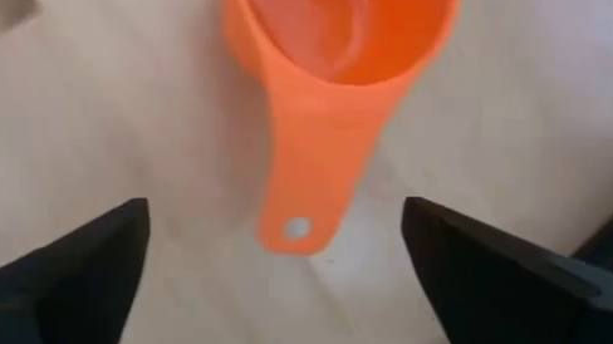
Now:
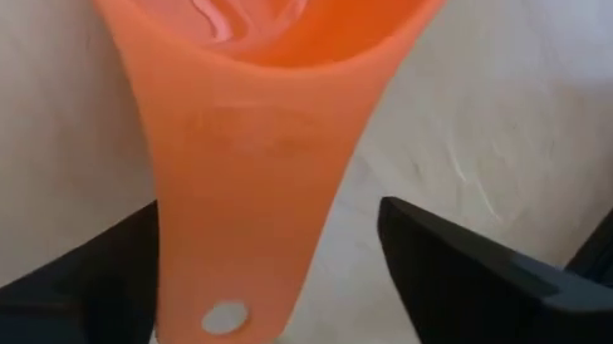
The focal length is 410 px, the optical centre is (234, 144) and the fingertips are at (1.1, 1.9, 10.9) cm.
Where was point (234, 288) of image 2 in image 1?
[305, 209]
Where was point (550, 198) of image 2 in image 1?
[543, 216]
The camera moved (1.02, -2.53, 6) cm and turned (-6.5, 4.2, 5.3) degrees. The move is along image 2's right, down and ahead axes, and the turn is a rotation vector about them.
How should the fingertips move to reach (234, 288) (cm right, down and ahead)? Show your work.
Same point in image 1: (305, 209)
Lens distortion: small
Without the rotation = (305, 209) rotated by (6.5, -4.2, -5.3) degrees = (277, 156)
Parallax in y = 156 - 288 = -132 px
Pixels from centre = 156 - 144 = 12 px
Depth = (focal length * move down - pixels from centre * move ahead) / parallax = (410 * (-2.53) - 12 * 6) / (-132) = (-1037.3 - 72) / (-132) = -1109.3 / (-132) = 8.4 cm
Right of the camera = (x - centre x) * depth / focal length = (234 - 234) * 8.4 / 410 = 0.0 cm
Down from the camera = (y - centre y) * depth / focal length = (288 - 144) * 8.4 / 410 = 3.0 cm
From the fingertips = (right, down, depth) - fingertips = (0.0, 3.0, 8.4) - (1.1, 1.9, 10.9) = (-1.1, 1.1, -2.5) cm
Between the fingers? maybe
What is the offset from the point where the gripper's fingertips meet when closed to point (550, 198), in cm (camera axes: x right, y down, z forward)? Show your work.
Same point in image 1: (543, 216)
Lens distortion: small
Without the rotation = (543, 216) rotated by (6.5, -4.2, -5.3) degrees = (499, 141)
Parallax in y = 141 - 198 = -57 px
Pixels from centre = 141 - 144 = -3 px
Depth = (focal length * move down - pixels from centre * move ahead) / parallax = (410 * (-2.53) - (-3) * 6) / (-57) = (-1037.3 - (-18)) / (-57) = -1019.3 / (-57) = 17.9 cm
Right of the camera: about 14.0 cm
Down from the camera: about 2.4 cm
From the fingertips = (right, down, depth) - fingertips = (14.0, 2.4, 17.9) - (1.1, 1.9, 10.9) = (12.9, 0.5, 7.0) cm
Between the fingers? no
